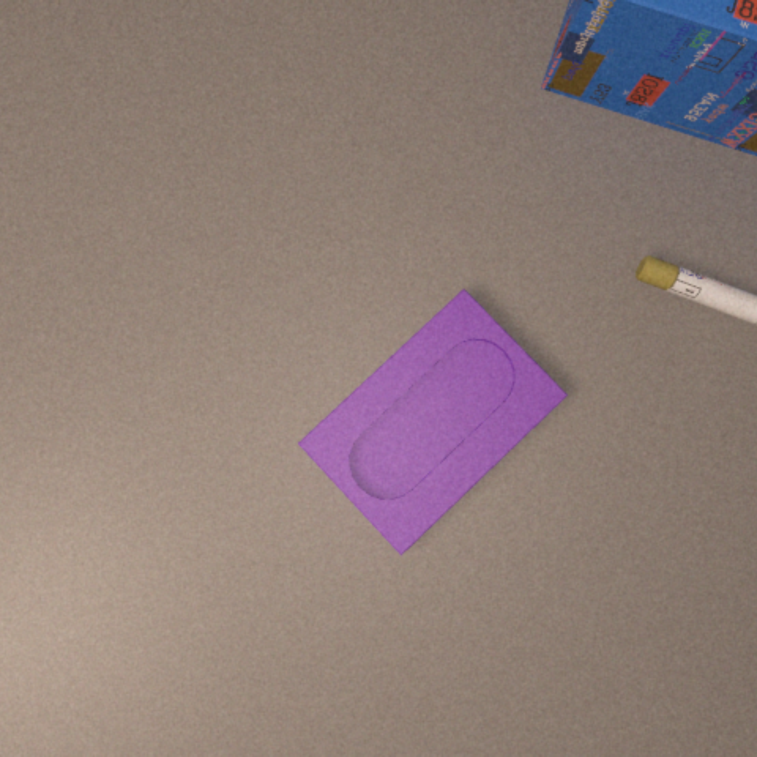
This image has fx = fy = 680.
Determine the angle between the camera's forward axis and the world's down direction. 7 deg
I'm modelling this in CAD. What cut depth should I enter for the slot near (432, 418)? 0.3 cm
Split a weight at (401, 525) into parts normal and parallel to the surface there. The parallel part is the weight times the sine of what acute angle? 0 deg
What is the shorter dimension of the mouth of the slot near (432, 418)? 2.7 cm
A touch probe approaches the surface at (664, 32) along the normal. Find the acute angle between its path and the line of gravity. 90 deg
